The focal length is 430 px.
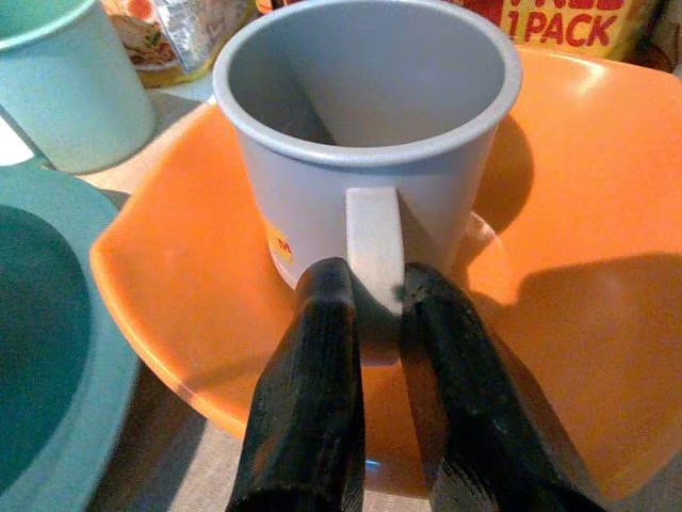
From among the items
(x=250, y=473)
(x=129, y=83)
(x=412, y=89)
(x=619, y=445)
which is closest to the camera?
(x=250, y=473)

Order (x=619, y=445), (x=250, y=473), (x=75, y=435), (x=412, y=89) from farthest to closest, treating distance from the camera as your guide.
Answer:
(x=412, y=89) → (x=75, y=435) → (x=619, y=445) → (x=250, y=473)

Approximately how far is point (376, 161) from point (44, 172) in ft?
0.605

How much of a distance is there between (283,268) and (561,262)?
99 mm

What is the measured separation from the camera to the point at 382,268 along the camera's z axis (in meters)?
0.090

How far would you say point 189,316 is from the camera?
0.424 ft

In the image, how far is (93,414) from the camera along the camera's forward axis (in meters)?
0.121

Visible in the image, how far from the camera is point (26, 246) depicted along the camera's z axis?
188mm

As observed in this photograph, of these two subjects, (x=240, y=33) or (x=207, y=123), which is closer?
(x=240, y=33)

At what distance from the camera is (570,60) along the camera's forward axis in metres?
0.157

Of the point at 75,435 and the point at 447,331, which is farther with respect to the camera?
the point at 75,435

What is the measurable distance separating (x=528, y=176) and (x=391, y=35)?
0.247ft

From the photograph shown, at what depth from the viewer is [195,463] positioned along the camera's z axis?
136mm

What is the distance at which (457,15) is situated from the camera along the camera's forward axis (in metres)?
0.127

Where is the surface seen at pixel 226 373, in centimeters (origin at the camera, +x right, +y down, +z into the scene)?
(-3.1, 3.3, 11.8)

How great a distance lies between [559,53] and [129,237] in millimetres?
163

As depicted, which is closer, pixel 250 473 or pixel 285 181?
pixel 250 473

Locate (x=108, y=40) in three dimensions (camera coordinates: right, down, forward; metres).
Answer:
(-0.117, -0.107, 0.218)

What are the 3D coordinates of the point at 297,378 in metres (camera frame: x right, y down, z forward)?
(-0.006, 0.018, 0.063)

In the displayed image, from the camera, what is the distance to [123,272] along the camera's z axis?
0.417 ft

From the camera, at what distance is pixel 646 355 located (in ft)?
0.365

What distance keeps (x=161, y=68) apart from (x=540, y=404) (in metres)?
0.296

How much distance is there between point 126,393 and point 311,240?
2.78 inches
